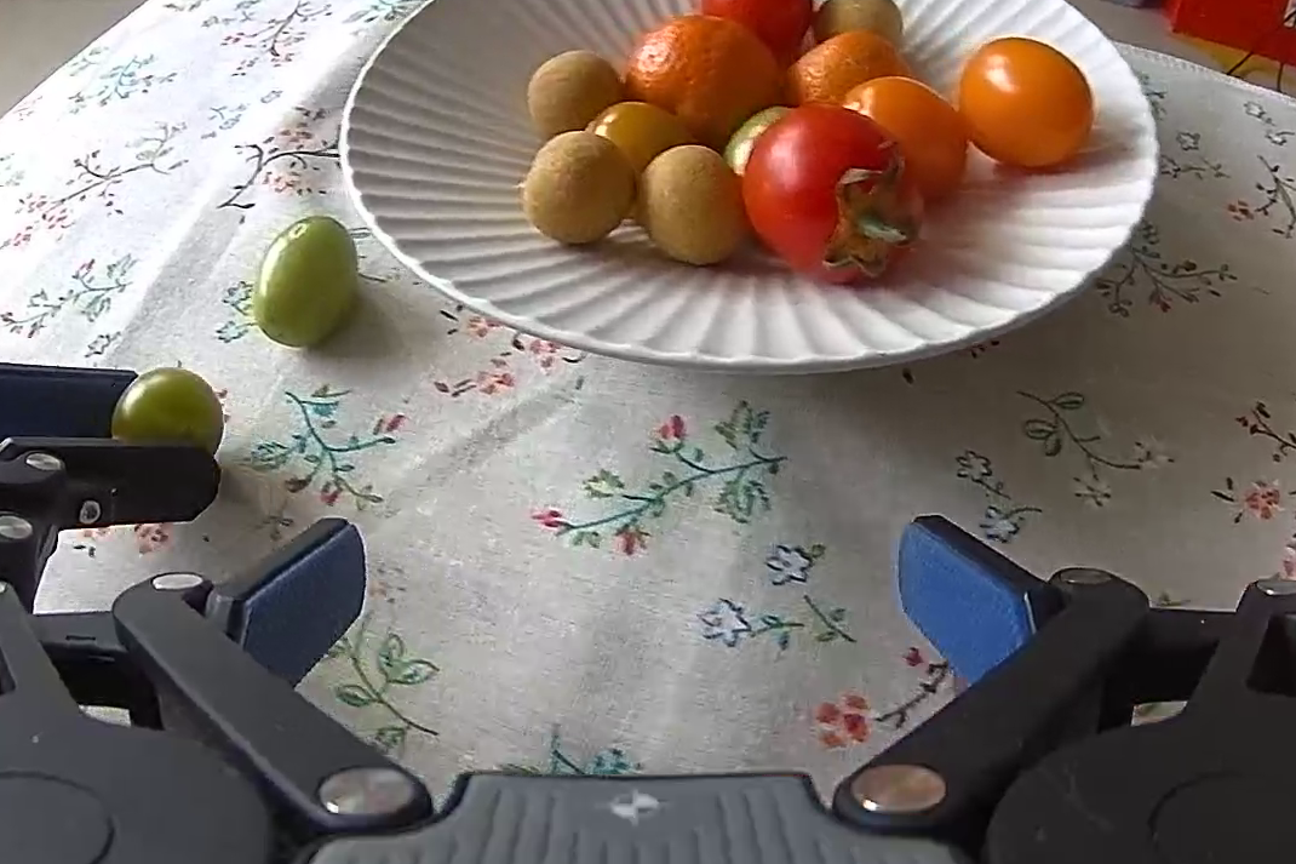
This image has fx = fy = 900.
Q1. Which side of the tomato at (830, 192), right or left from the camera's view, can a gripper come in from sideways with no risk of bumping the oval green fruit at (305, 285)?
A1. right

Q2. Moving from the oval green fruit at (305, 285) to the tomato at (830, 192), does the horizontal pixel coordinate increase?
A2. yes

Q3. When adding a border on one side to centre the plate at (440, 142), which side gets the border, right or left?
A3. left

